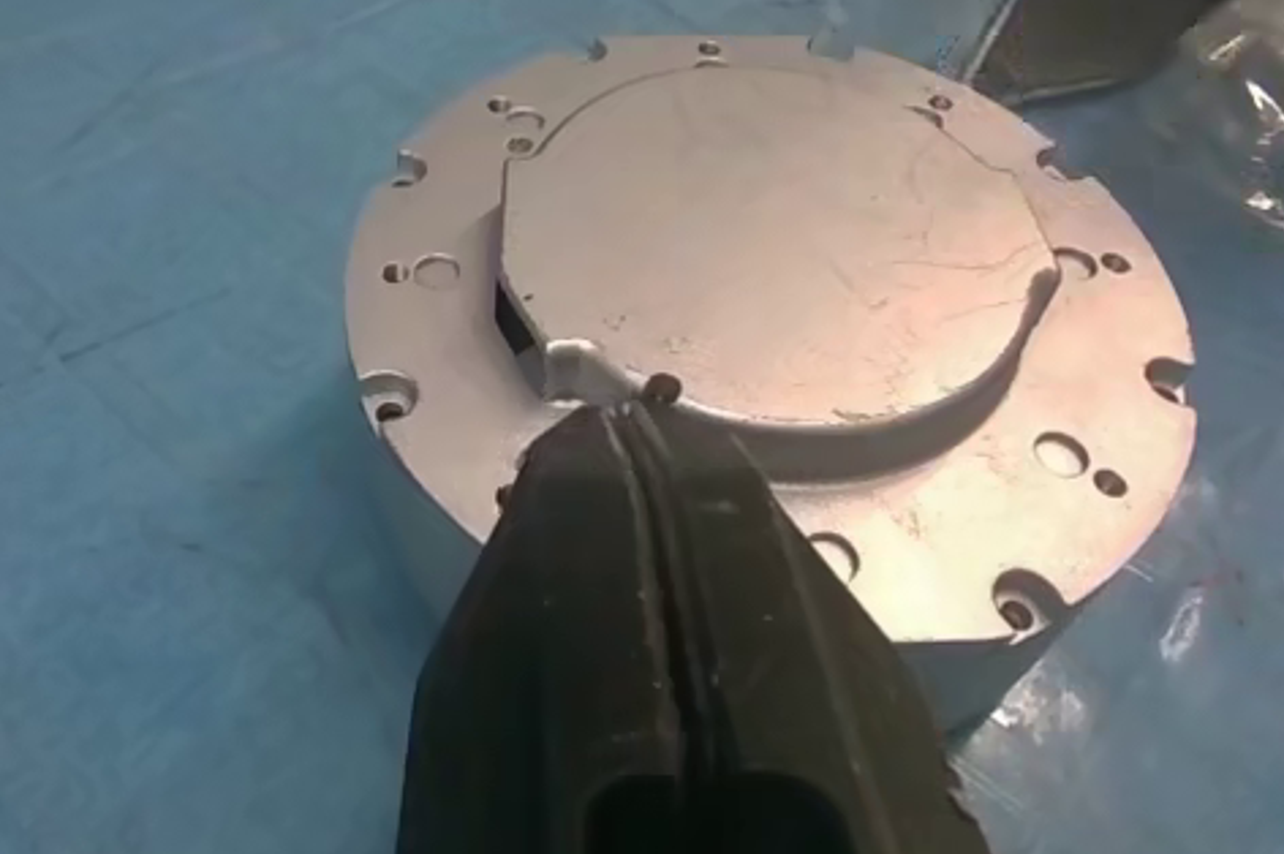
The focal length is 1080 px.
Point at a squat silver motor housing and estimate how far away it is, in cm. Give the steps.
Pixel: (931, 327)
Edge pixels: (349, 260), (1186, 454)
Size in pixels = √((1186 − 349)² + (454 − 260)²) = 859 px
True size ≈ 9.5 cm
Distance from the camera = focal length × true size / size in pixels = 1080 × 9.5 / 859 = 11.9 cm
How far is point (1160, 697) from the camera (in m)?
0.134
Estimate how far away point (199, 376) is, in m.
0.162
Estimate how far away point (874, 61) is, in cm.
14.8
